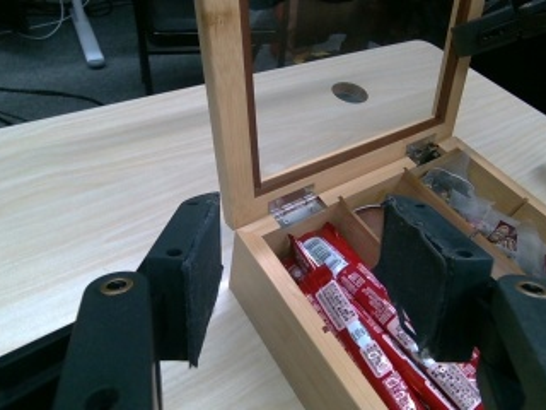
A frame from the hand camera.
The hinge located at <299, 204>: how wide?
Just about 2.0 centimetres.
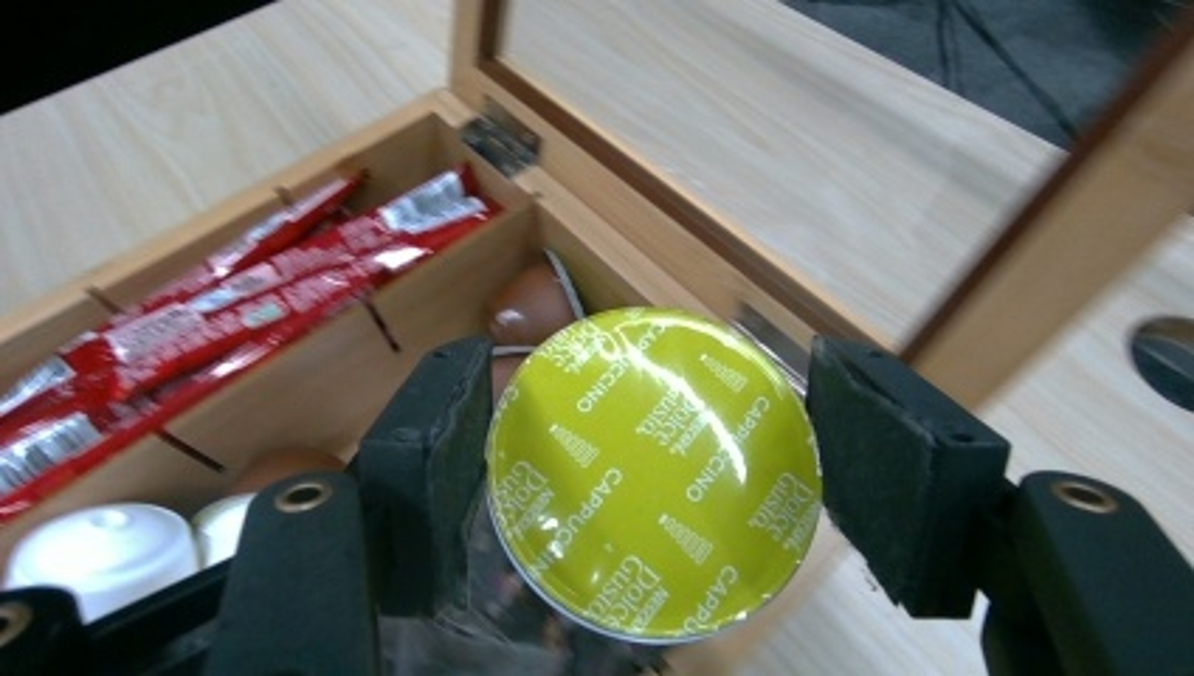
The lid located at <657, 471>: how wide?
Just about 4.3 centimetres.
